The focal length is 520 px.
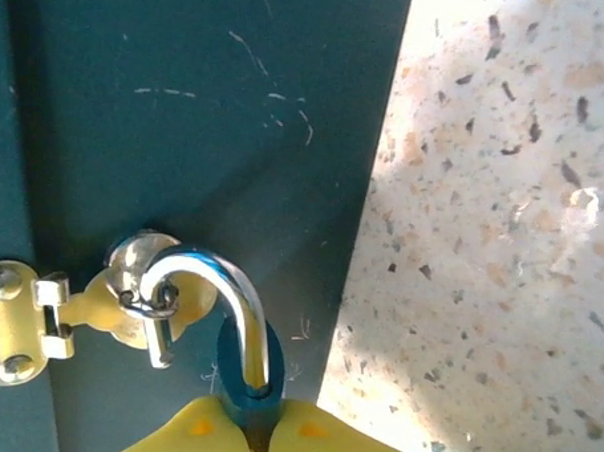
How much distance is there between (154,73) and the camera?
70 millimetres

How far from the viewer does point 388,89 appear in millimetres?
91

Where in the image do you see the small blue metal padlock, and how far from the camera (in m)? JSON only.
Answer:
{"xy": [254, 374], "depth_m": 0.082}

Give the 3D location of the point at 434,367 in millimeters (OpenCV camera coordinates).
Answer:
(22, 24, 90)

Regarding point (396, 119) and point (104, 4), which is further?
point (396, 119)

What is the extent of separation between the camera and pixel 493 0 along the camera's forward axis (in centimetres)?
7.2

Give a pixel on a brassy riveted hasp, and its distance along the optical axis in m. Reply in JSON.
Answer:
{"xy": [16, 321], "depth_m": 0.072}

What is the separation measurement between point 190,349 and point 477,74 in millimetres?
67

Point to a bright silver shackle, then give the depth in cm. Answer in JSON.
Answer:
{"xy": [225, 292], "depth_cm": 7.7}

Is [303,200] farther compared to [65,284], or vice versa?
[303,200]

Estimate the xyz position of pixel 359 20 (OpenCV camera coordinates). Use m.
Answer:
(0.009, -0.032, 0.082)

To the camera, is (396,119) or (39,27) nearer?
(39,27)

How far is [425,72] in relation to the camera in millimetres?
84

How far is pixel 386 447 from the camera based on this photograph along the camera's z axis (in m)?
0.07

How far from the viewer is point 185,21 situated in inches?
2.67

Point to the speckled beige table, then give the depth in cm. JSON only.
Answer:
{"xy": [519, 249], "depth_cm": 7.3}

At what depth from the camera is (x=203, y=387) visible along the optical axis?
0.10m

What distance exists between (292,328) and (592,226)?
61mm

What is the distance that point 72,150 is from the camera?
6.9 cm

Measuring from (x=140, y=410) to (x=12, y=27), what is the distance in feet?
0.23

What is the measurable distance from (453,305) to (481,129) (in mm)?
28
